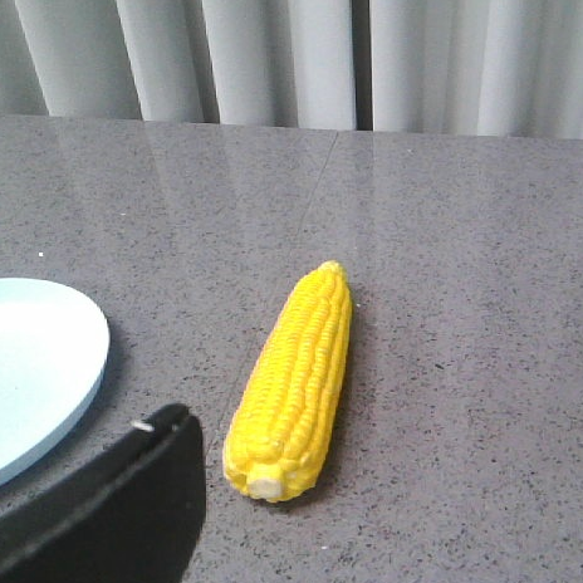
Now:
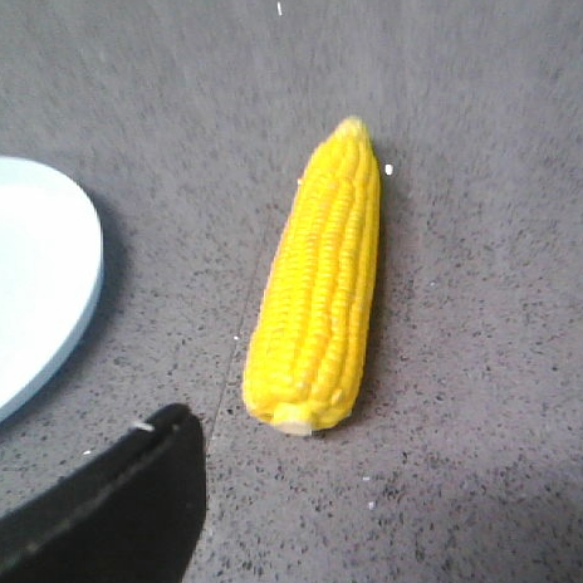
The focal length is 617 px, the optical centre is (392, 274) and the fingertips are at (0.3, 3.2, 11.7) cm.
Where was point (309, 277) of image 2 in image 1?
[289, 363]
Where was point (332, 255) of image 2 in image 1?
[309, 349]
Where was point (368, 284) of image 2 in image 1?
[338, 378]
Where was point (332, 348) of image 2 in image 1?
[304, 417]
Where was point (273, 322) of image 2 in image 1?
[255, 397]
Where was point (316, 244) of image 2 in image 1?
[296, 340]
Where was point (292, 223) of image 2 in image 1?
[277, 328]
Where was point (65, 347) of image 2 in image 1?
[60, 430]
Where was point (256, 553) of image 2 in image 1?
out of view
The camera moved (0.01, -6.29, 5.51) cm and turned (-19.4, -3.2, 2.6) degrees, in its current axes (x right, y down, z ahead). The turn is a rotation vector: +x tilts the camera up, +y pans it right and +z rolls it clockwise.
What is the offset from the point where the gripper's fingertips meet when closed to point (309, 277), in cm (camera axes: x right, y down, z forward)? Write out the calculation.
Match in image 1: (289, 363)
Lens distortion: small
Corrected for the turn = (289, 363) rotated by (19.4, 3.2, -2.6) degrees = (323, 156)
Disparity in y = 156 − 277 = -121 px
Pixels from centre = 156 − 274 = -118 px
Depth = (focal length × move down − pixels from centre × move ahead) / disparity = (617 × (-6.29) − (-118) × 5.51) / (-121) = (-3880.93 − (-650.18)) / (-121) = -3230.75 / (-121) = 26.7 cm
Right of the camera = (x − centre x) × depth / focal length = (309 − 392) × 26.7 / 617 = -3.6 cm
Down from the camera = (y − centre y) × depth / focal length = (277 − 274) × 26.7 / 617 = 0.1 cm
Offset = (right, down, depth) − fingertips = (-3.6, 0.1, 26.7) − (0.3, 3.2, 11.7) = (-3.9, -3.1, 15.0) cm
Is that point where the fingertips would close? no
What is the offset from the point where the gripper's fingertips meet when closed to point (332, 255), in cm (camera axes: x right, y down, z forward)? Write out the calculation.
Match in image 1: (309, 349)
Lens distortion: small
Corrected for the turn = (309, 349) rotated by (19.4, 3.2, -2.6) degrees = (342, 141)
Disparity in y = 141 − 255 = -114 px
Pixels from centre = 141 − 274 = -133 px
Depth = (focal length × move down − pixels from centre × move ahead) / disparity = (617 × (-6.29) − (-133) × 5.51) / (-114) = (-3880.93 − (-732.83)) / (-114) = -3148.1 / (-114) = 27.6 cm
Right of the camera = (x − centre x) × depth / focal length = (332 − 392) × 27.6 / 617 = -2.7 cm
Down from the camera = (y − centre y) × depth / focal length = (255 − 274) × 27.6 / 617 = -0.8 cm
Offset = (right, down, depth) − fingertips = (-2.7, -0.8, 27.6) − (0.3, 3.2, 11.7) = (-3.0, -4.0, 15.9) cm
Is that point where the fingertips would close? no
